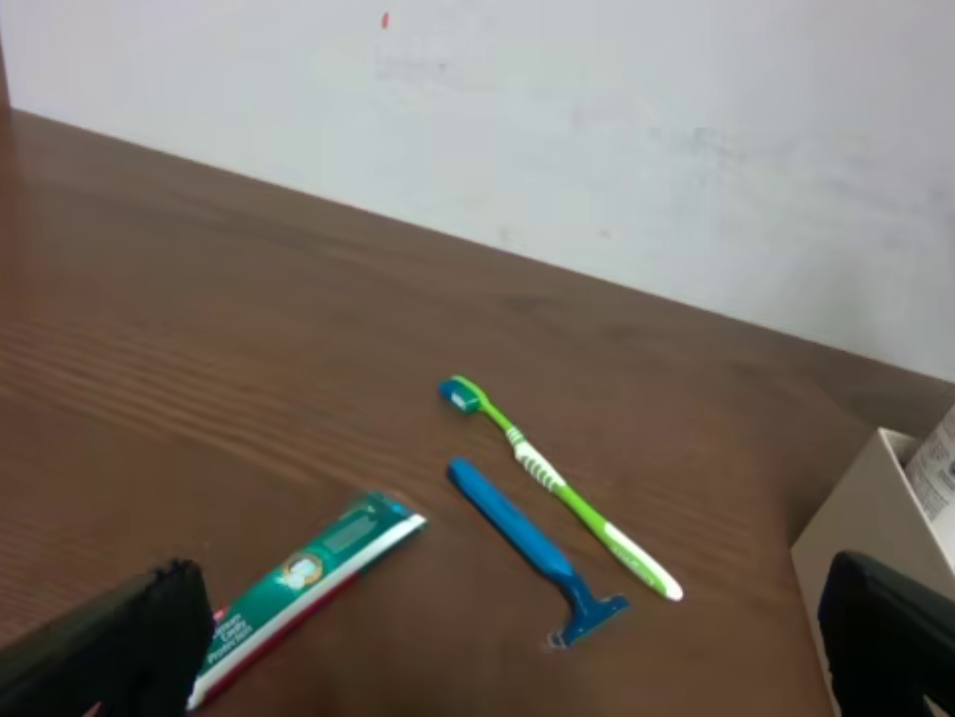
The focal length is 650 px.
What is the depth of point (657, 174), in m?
0.561
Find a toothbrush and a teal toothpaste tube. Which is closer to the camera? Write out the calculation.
Toothbrush: at (458, 389), depth ≈ 40.1 cm
Teal toothpaste tube: at (379, 520), depth ≈ 29.8 cm
Depths: 29.8 < 40.1
Answer: teal toothpaste tube
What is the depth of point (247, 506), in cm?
30.1
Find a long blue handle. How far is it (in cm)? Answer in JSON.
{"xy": [480, 490], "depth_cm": 33.1}
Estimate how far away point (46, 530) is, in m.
0.266
